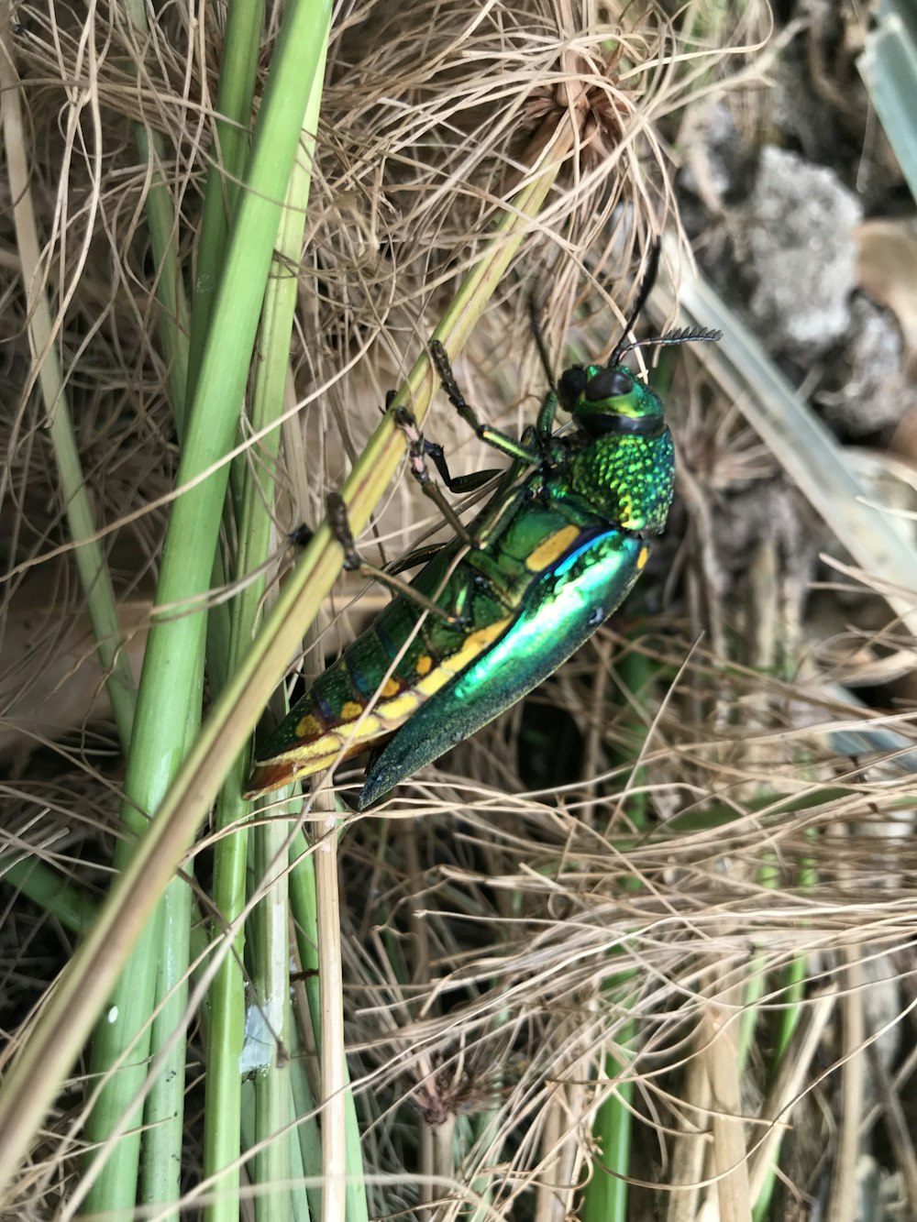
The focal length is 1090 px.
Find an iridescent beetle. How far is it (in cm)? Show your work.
Position in the image: (495, 578)
Edges: (256, 793), (701, 334)
Apparent span = √((701 - 256)² + (793 - 334)²) = 639 px
True span ≈ 5.2 cm
Distance from the camera = focal length × true span / apparent span = 1090 × 5.2 / 639 = 8.9 cm
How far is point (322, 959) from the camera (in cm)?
8.3
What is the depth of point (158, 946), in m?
0.077
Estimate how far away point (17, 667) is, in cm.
10.1
